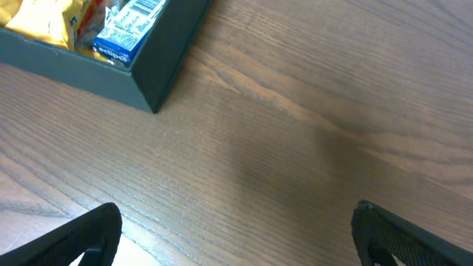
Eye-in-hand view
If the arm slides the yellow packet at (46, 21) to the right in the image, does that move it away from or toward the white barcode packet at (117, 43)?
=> Toward
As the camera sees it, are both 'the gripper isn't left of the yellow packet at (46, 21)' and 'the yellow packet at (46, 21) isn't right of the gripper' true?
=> Yes
